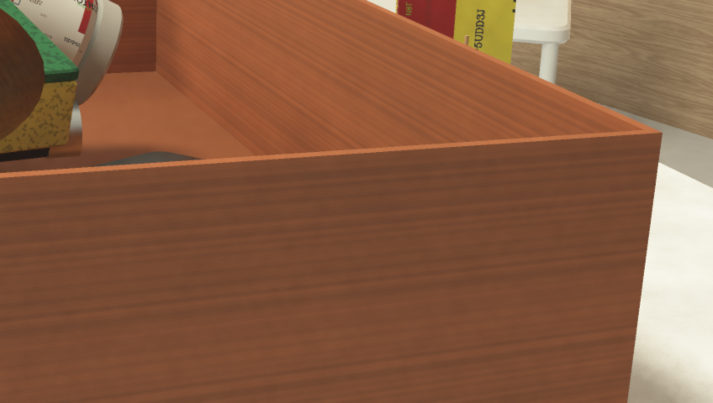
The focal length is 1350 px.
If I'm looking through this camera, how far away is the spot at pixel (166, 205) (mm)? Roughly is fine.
376 mm
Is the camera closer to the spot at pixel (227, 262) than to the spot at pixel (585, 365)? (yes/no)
Yes
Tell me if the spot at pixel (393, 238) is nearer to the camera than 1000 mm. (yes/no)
Yes
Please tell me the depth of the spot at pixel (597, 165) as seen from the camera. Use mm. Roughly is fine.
431 mm
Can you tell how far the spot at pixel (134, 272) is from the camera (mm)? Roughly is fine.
378 mm
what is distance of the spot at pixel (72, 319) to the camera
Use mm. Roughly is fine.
375 mm
